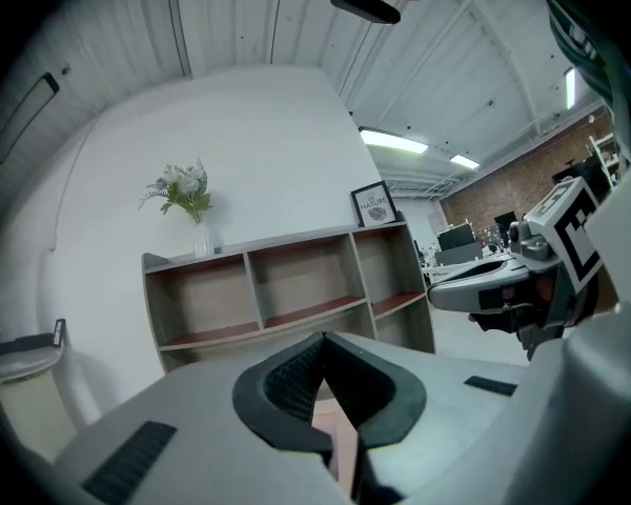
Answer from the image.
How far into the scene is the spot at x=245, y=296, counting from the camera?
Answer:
51.1 centimetres
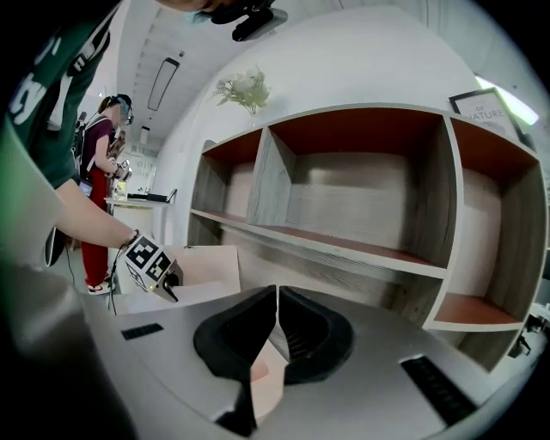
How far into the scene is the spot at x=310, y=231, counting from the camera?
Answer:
31.2 centimetres
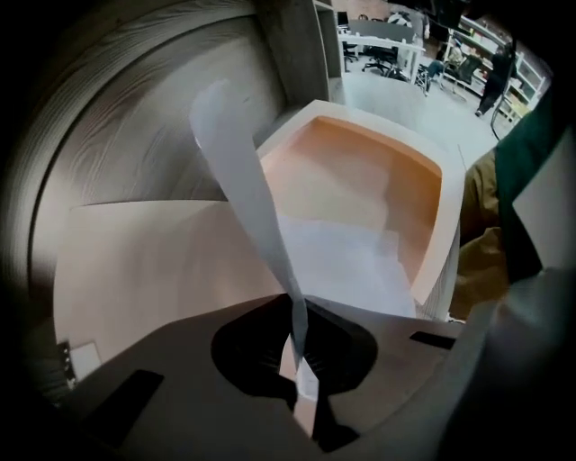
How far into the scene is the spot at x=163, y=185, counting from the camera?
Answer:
16.0 centimetres
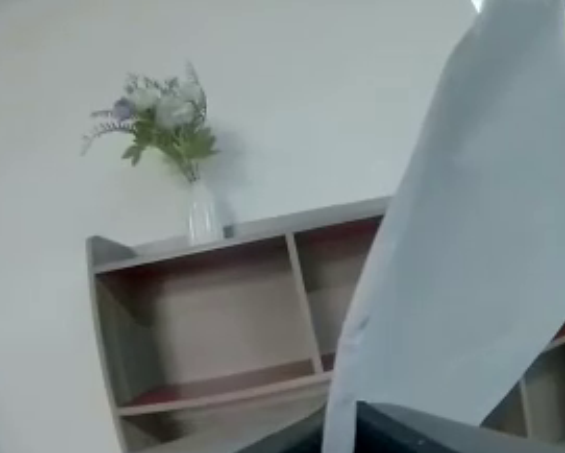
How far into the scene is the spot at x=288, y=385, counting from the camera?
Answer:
42.0 centimetres
